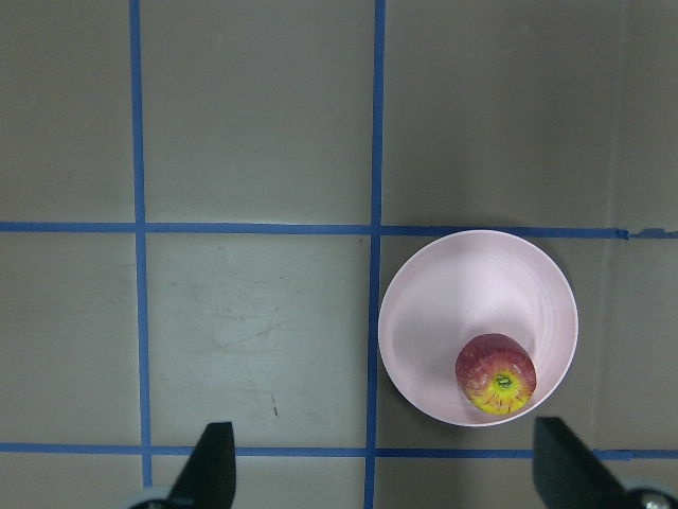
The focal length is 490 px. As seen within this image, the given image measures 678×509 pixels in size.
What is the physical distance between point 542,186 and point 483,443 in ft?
0.92

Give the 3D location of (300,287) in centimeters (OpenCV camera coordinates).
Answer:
(-4.5, 3.6, 51.1)

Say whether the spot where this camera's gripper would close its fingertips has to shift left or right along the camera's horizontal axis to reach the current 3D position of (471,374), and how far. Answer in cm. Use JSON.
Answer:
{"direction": "right", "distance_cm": 10.7}

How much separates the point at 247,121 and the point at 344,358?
0.868 ft

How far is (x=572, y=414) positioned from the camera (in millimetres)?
526

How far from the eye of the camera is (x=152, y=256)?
0.51m

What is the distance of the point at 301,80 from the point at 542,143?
25.1 centimetres

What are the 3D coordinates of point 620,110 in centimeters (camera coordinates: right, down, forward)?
(27.8, -14.3, 49.1)

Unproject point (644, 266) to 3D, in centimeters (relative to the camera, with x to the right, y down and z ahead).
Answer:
(31.3, 1.4, 50.9)

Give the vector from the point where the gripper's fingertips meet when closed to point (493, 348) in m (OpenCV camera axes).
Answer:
(0.128, 0.030, 0.297)

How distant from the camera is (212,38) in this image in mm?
482

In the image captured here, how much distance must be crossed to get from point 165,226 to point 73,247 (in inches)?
3.87

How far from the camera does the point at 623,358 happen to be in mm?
520

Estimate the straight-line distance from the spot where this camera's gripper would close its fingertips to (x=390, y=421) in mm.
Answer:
388

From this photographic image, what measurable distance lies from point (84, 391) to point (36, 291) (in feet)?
0.39

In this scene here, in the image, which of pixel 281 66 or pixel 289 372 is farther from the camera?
pixel 289 372

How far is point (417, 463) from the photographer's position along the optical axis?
1.747ft

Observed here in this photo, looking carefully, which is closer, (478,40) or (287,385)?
(478,40)

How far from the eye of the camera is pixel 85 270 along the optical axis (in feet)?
1.66

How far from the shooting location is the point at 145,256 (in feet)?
1.66

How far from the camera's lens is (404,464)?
1.748ft

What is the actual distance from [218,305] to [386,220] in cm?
19.6

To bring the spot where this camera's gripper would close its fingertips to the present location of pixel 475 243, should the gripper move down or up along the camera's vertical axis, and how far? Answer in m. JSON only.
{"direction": "up", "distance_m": 0.069}

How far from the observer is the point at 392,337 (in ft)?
1.66
